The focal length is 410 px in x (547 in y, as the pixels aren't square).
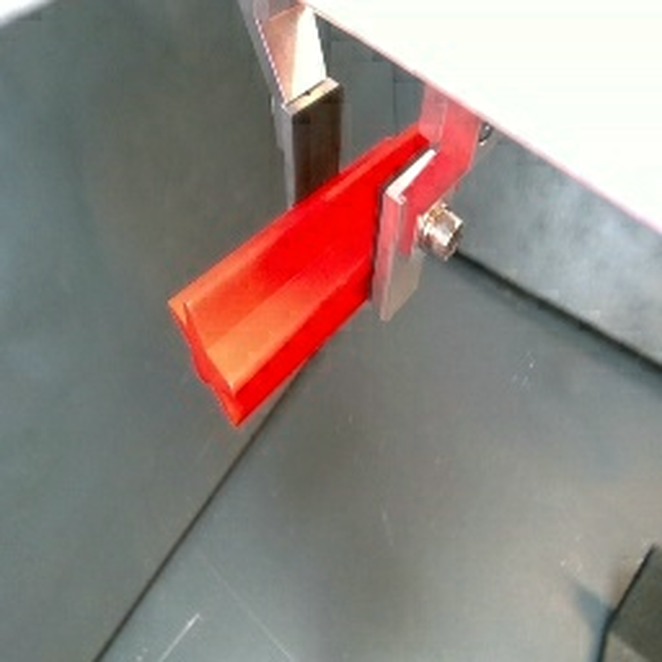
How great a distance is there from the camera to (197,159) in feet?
0.80

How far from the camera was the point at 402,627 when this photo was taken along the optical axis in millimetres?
213

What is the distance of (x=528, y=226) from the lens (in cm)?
30.7

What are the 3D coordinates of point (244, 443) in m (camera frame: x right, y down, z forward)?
(-0.050, 0.052, 0.255)

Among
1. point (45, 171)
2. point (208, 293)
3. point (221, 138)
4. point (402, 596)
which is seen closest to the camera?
point (208, 293)

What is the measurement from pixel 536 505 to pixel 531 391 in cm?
6.2

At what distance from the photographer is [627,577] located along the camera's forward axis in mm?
222

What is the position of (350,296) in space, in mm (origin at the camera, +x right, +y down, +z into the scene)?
(9, -9, 132)

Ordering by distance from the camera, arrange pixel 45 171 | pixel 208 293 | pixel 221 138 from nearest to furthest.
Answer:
pixel 208 293, pixel 45 171, pixel 221 138

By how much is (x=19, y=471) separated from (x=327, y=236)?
0.558 feet

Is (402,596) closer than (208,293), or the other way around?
(208,293)

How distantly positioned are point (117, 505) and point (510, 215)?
305 mm

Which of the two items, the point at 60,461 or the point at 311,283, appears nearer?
the point at 311,283

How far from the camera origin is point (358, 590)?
0.22 meters

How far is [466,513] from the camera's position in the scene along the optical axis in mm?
240

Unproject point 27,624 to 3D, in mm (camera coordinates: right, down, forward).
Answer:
(-138, 102, 188)

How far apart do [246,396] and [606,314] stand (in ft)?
0.94

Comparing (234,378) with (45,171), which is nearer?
(234,378)

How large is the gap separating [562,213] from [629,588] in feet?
0.62

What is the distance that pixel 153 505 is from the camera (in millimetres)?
222

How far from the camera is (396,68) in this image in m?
0.35

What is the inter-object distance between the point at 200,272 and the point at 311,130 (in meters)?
0.13

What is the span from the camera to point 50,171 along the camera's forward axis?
0.20 metres
